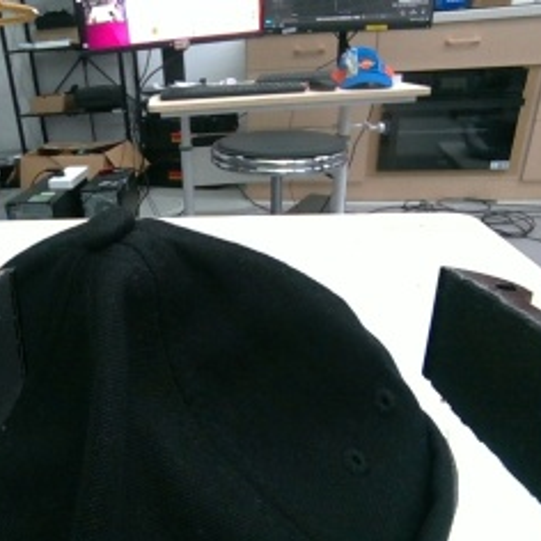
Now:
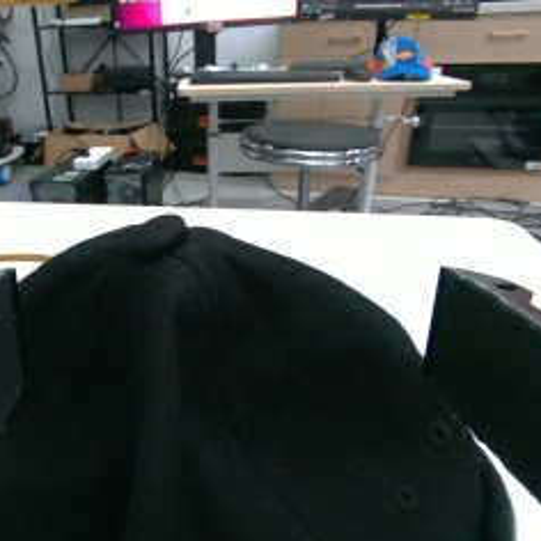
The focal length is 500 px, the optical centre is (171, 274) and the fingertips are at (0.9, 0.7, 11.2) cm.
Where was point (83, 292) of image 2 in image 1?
[43, 284]
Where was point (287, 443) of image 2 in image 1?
[241, 412]
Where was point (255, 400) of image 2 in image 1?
[209, 373]
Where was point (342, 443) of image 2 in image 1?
[294, 410]
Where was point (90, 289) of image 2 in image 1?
[49, 281]
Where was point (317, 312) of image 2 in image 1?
[265, 291]
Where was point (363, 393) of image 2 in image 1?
[311, 363]
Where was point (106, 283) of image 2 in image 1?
[62, 274]
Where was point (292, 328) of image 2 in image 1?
[242, 306]
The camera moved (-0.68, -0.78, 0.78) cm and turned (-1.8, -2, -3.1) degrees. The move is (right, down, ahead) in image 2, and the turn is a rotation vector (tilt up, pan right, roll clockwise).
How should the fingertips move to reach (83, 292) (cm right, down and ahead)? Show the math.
Match in image 1: (43, 284)
Lens distortion: small
Corrected for the turn = (43, 284) rotated by (1.8, 2, 3.1) degrees = (61, 262)
Disparity in y = 262 - 292 = -30 px
Pixels from centre = 262 - 274 = -12 px
Depth = (focal length * move down - pixels from centre * move ahead) / disparity = (500 * (-0.78) - (-12) * 0.78) / (-30) = (-390 - (-9.36)) / (-30) = -380.64 / (-30) = 12.7 cm
Right of the camera = (x - centre x) * depth / focal length = (83 - 171) * 12.7 / 500 = -2.2 cm
Down from the camera = (y - centre y) * depth / focal length = (292 - 274) * 12.7 / 500 = 0.5 cm
Offset = (right, down, depth) - fingertips = (-2.2, 0.5, 12.7) - (0.9, 0.7, 11.2) = (-3.1, -0.2, 1.5) cm
Would closing now pinch that exact spot? maybe
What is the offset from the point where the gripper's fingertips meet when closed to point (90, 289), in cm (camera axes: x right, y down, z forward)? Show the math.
Match in image 1: (49, 281)
Lens distortion: small
Corrected for the turn = (49, 281) rotated by (1.8, 2, 3.1) degrees = (68, 259)
Disparity in y = 259 - 289 = -30 px
Pixels from centre = 259 - 274 = -15 px
Depth = (focal length * move down - pixels from centre * move ahead) / disparity = (500 * (-0.78) - (-15) * 0.78) / (-30) = (-390 - (-11.7)) / (-30) = -378.3 / (-30) = 12.6 cm
Right of the camera = (x - centre x) * depth / focal length = (90 - 171) * 12.6 / 500 = -2.0 cm
Down from the camera = (y - centre y) * depth / focal length = (289 - 274) * 12.6 / 500 = 0.4 cm
Offset = (right, down, depth) - fingertips = (-2.0, 0.4, 12.6) - (0.9, 0.7, 11.2) = (-2.9, -0.3, 1.4) cm
Would closing now pinch that exact spot? maybe
